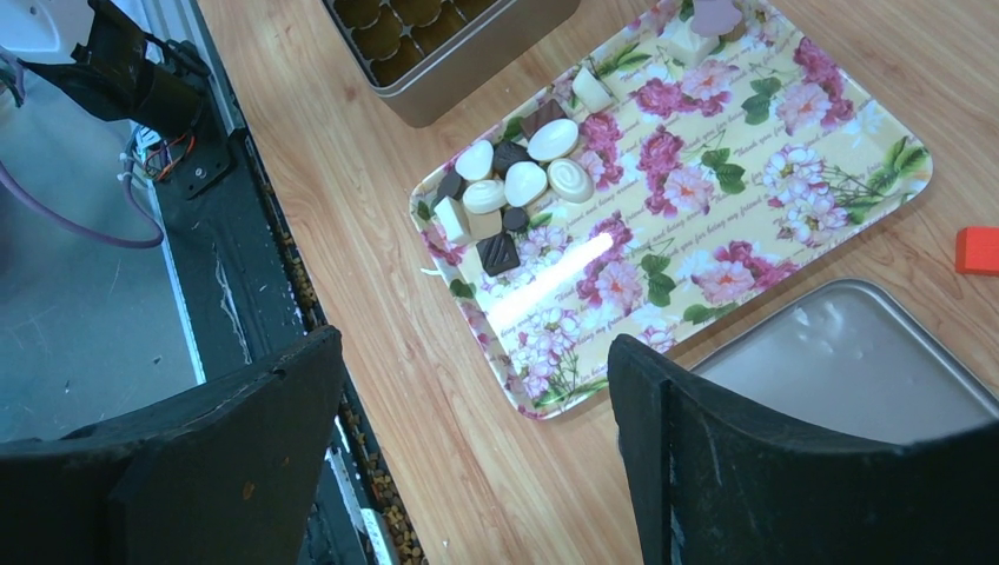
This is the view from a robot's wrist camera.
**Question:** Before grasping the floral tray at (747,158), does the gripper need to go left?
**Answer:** nope

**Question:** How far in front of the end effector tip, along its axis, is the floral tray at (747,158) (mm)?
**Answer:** Roughly 197 mm ahead of the tips.

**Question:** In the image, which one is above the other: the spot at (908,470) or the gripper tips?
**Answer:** The gripper tips appear above the spot at (908,470) in the image.

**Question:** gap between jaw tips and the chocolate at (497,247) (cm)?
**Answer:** The chocolate at (497,247) is 23 cm away.

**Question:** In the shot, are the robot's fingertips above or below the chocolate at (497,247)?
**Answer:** In the shot, the robot's fingertips are below the chocolate at (497,247).

